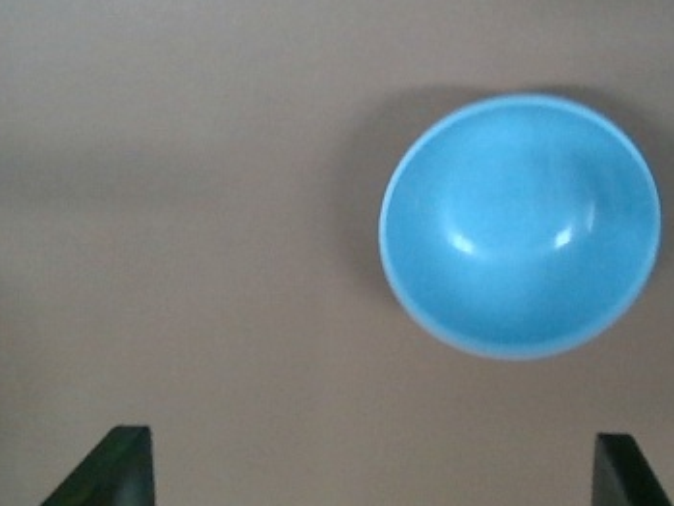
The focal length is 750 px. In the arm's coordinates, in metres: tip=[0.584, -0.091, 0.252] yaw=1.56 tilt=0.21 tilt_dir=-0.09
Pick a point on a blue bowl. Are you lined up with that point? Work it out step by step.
Blue bowl: at (520, 211)
Spot straight below the gripper: (407, 186)
Error right in the picture ≈ 0.059 m
Error up in the picture ≈ -0.022 m
Picture right, in the arm's axes = (cos(yaw), sin(yaw)) = (cos(1.56), sin(1.56)) = (0.011, 1.000)
Picture up, in the arm's axes = (-sin(yaw), cos(yaw)) = (-1.000, 0.011)
Move = error right × picture right + error up × picture up = 0.059 × (0.011, 1.000) + (-0.022) × (-1.000, 0.011) = (0.023, 0.059) m
Target = tip + move = (0.584, -0.091) + (0.023, 0.059) = (0.607, -0.032) m
Length of the move = √(0.023² + 0.059²) = 0.063 m
Lined up (within 0.02 m)? 0.063 ≥ 0.02, so no
